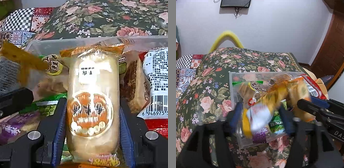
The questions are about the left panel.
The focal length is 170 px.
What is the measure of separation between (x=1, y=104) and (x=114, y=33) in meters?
0.254

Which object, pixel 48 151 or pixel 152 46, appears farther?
pixel 152 46

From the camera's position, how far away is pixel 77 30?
1.126 feet

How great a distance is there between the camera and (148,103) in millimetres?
122

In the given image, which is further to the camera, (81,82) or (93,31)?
(93,31)

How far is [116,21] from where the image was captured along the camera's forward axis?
0.364 metres

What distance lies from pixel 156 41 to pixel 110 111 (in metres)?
0.122

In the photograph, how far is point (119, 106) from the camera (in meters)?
0.109

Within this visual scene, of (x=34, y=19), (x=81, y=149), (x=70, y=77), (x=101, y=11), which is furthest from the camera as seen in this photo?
(x=34, y=19)

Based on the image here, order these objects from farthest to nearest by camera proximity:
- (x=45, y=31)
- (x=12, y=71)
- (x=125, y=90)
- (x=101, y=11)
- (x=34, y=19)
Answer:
(x=34, y=19), (x=45, y=31), (x=101, y=11), (x=125, y=90), (x=12, y=71)

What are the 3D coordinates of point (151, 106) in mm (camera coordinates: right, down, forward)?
(48, 17, 115)

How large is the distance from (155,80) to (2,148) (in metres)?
0.117

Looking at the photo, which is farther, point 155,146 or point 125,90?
point 125,90

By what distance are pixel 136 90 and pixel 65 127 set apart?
0.087 m

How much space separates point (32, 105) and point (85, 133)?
0.100 meters

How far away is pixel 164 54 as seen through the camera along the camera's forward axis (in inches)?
5.86

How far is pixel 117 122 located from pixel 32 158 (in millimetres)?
57

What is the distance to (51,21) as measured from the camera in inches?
18.04

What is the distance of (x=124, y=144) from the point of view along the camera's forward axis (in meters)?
0.089

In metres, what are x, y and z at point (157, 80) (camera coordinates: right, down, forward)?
(0.058, -0.002, 0.127)

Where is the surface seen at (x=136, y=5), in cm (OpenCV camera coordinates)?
(15.9, -23.6, 46.0)

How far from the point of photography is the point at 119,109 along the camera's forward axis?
108 millimetres

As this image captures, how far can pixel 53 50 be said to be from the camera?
23.5 centimetres
